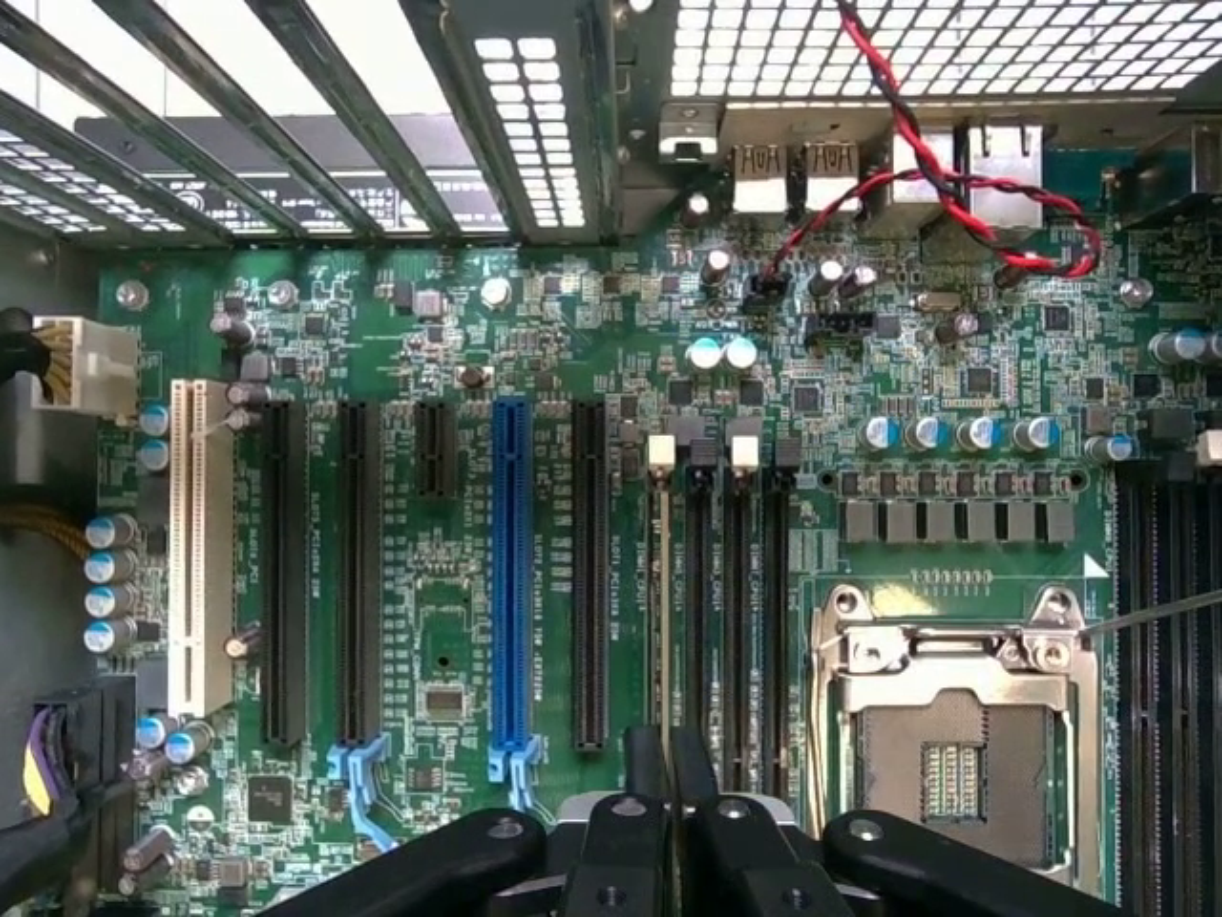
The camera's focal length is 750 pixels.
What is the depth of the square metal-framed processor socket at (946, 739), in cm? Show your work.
Real size ≈ 7.7 cm
Edge pixels: (810, 739), (1096, 739)
Size in pixels = 1096 − 810 = 286 px
Depth = focal length × real size ÷ size in pixels = 750 × 7.7 ÷ 286 = 20.2 cm
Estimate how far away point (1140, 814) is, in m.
0.196
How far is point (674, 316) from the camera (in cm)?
20.3
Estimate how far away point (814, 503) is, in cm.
20.1
